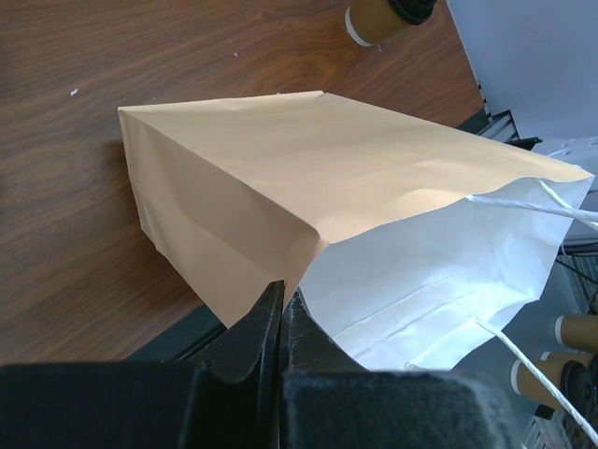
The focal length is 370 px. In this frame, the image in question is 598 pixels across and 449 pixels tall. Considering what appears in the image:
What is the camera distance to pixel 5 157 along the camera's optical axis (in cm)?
29.0

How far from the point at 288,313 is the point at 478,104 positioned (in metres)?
0.721

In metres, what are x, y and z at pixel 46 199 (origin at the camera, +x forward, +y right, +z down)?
(0.303, -0.218, -0.023)

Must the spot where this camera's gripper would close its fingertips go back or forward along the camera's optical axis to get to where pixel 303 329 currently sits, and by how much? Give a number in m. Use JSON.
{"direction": "back", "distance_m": 0.055}

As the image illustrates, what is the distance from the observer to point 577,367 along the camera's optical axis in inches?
23.77

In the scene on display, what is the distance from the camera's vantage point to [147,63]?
358 mm

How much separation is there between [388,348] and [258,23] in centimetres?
39.4

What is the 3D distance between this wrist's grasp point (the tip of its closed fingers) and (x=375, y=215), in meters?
0.049

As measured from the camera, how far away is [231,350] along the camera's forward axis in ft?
0.264

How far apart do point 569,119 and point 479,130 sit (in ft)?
0.531

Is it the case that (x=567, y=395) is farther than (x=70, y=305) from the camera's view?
Yes

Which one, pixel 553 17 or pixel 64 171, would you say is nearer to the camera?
pixel 64 171

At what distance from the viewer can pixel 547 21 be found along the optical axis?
24.42 inches

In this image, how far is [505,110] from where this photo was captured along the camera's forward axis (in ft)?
2.433

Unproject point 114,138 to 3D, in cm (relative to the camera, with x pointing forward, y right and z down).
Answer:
(33.6, -17.7, -8.2)

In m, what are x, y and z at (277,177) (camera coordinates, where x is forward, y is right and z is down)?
(0.157, -0.012, -0.022)

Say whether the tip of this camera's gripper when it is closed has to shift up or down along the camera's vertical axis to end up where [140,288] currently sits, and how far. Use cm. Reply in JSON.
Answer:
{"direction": "down", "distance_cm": 3.2}

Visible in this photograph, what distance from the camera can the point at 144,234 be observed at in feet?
1.126

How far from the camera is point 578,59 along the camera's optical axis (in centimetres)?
61.3

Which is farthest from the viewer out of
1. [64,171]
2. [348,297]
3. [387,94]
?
[387,94]

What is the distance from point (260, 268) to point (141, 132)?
161 mm

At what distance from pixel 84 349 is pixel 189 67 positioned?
11.40 inches

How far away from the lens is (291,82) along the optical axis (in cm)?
45.2

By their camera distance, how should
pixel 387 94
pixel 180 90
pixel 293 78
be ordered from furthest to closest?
pixel 387 94, pixel 293 78, pixel 180 90

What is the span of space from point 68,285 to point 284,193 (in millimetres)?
262

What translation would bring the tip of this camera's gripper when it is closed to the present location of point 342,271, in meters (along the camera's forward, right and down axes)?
(0.098, 0.033, 0.005)
